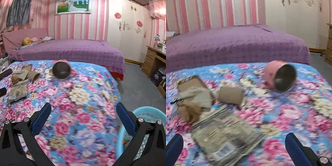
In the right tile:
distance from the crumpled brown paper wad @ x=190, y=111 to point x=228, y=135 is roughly 0.088 m
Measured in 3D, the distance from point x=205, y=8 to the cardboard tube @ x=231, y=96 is 2.835 m.
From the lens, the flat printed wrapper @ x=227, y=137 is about 0.194 m away.
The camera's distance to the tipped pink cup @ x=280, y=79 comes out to 0.350 m.
